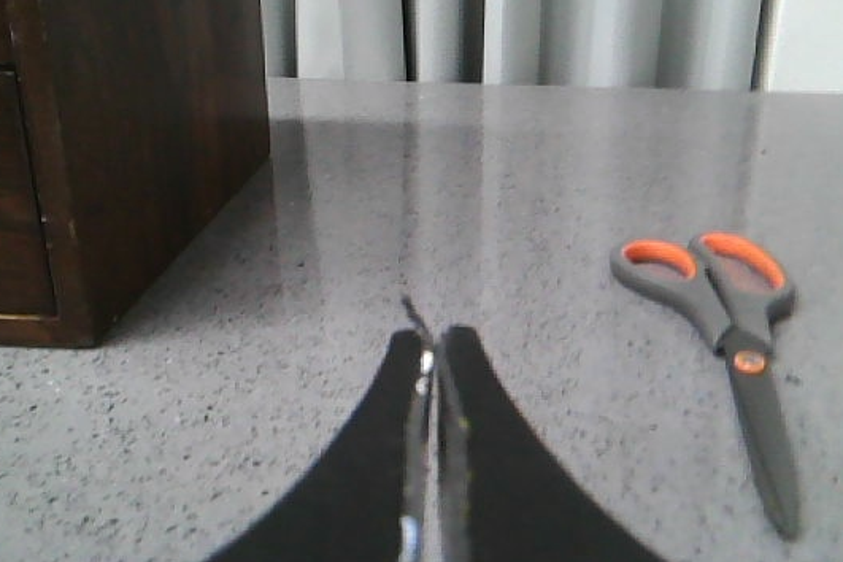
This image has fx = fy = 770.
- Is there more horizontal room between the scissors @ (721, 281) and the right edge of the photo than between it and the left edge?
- No
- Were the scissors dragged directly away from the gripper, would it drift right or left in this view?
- Right
